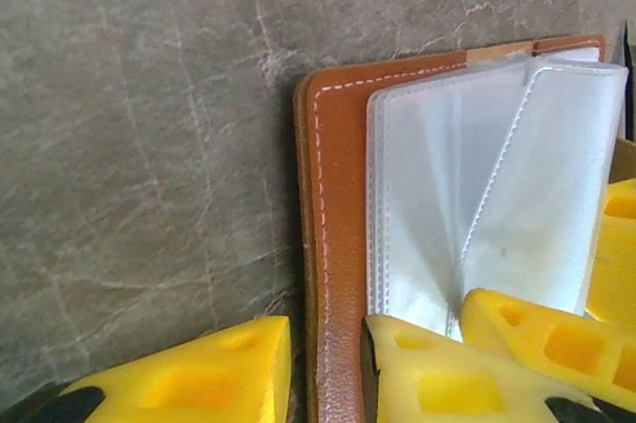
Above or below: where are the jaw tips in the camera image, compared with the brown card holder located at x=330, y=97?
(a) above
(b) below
(b)
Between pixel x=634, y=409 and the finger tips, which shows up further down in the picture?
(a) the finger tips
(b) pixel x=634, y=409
(b)
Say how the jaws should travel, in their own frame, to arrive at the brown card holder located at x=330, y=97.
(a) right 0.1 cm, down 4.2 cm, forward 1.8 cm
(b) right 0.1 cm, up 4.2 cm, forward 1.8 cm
(b)
